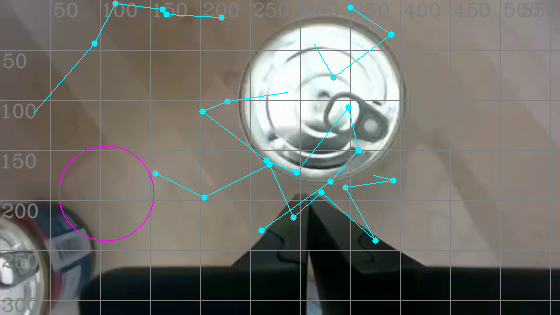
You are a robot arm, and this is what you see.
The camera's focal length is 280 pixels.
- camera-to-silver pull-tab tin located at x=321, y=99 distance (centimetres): 18.2
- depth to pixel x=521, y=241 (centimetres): 17.9
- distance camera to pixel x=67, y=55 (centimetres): 20.2
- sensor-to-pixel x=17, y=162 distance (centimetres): 20.6
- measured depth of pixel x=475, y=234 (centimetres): 18.1
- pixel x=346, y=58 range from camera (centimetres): 18.2
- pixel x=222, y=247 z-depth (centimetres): 19.4
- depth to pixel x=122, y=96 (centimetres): 19.9
